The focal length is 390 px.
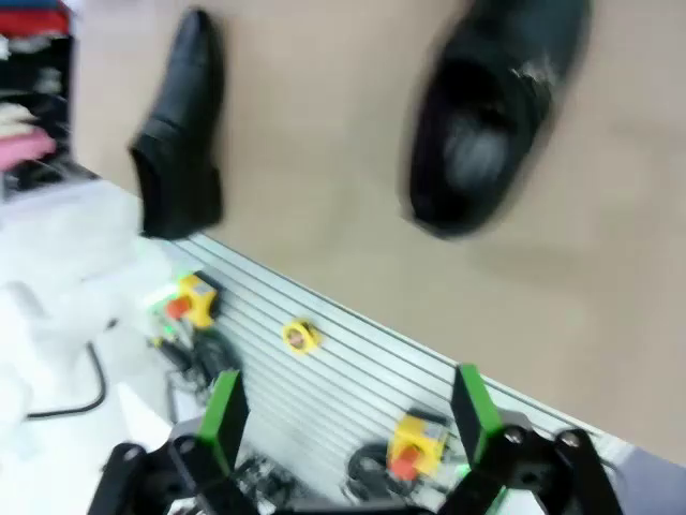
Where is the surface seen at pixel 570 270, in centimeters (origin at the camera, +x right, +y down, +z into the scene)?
(18.1, 0.5, 27.4)

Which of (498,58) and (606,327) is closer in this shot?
(498,58)

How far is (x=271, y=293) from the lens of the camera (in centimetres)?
66.3

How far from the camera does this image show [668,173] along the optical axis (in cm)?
20.8

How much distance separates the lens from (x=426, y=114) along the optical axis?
0.707ft

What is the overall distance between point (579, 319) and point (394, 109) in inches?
9.19

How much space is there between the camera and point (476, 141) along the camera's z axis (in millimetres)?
213

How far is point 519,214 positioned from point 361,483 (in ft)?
1.93

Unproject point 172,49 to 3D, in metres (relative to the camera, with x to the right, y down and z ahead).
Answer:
(-0.198, -0.247, 0.373)

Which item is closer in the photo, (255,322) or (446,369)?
(446,369)

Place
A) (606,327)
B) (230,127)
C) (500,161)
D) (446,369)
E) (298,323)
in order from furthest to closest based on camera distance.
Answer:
(298,323), (446,369), (230,127), (606,327), (500,161)

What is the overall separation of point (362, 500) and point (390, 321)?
1.608 feet

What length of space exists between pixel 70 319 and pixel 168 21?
53.1 cm

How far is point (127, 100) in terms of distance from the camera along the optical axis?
506 millimetres

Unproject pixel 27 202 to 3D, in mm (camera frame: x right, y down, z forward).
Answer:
(-1490, -292, 1391)

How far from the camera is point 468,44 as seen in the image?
0.18 meters

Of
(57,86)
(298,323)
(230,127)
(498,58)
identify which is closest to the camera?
(498,58)

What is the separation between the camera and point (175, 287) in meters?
0.78

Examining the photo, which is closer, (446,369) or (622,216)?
(622,216)

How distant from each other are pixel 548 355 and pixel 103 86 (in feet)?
2.45

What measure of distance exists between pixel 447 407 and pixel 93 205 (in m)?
1.76

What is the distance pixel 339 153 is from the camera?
1.151ft

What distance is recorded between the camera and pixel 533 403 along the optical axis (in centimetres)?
46.5
